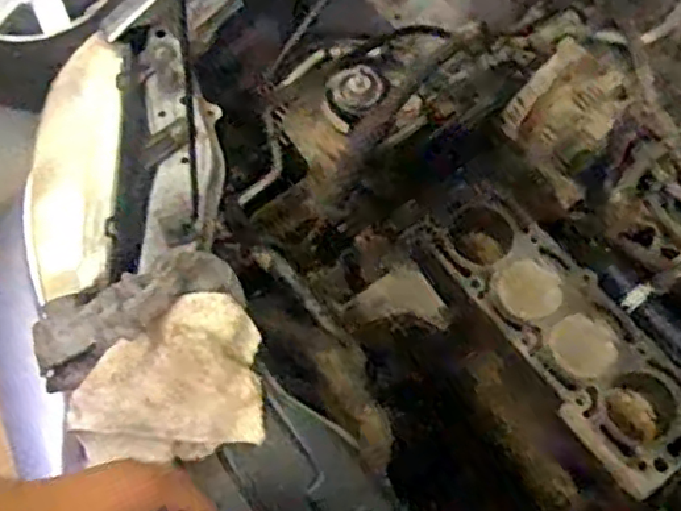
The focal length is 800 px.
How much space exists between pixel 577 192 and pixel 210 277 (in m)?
0.641

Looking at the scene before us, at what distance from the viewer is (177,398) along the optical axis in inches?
30.17

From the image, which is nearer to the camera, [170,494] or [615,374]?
[170,494]

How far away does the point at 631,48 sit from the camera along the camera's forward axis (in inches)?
45.31

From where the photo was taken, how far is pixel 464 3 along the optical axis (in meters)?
1.075

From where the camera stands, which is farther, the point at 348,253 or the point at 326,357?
the point at 348,253

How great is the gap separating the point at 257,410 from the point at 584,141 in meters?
0.546

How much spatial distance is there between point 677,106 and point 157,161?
28.73 inches

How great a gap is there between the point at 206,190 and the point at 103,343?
209 mm

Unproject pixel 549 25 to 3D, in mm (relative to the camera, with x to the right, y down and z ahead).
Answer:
(299, -329, 1143)

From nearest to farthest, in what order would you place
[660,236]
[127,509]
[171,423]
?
[127,509] < [171,423] < [660,236]

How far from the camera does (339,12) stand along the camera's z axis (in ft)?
3.656

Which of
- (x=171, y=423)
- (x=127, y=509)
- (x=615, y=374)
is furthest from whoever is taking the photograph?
(x=615, y=374)

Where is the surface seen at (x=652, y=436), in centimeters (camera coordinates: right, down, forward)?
(35.9, 20.8, 94.0)

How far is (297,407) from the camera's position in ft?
2.615

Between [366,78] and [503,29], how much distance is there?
0.227 m

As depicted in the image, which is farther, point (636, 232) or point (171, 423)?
point (636, 232)

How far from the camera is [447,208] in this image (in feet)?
3.686

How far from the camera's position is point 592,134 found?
100.4cm

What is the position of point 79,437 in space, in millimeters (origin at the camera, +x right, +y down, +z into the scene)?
(-266, 186, 806)

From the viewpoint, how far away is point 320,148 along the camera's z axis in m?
1.119

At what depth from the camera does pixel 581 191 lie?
3.908 feet

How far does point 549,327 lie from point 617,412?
0.124 metres
